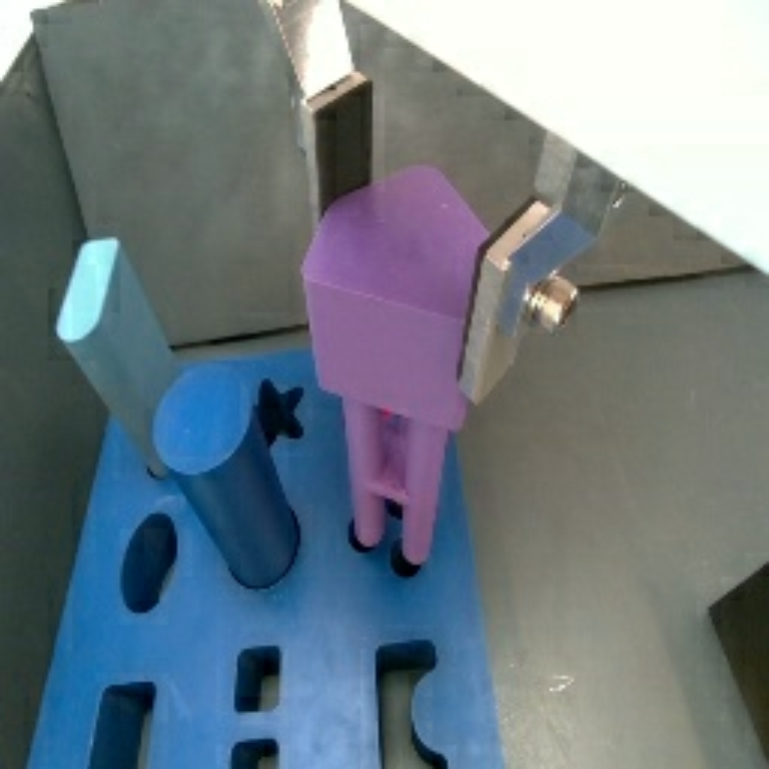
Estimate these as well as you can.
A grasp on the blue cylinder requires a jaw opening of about 39 mm.
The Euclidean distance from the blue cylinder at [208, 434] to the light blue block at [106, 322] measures 83 mm.
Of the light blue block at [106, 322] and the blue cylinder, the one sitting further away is the light blue block.
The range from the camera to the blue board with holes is 247 mm.
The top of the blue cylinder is 148 mm above the tabletop.
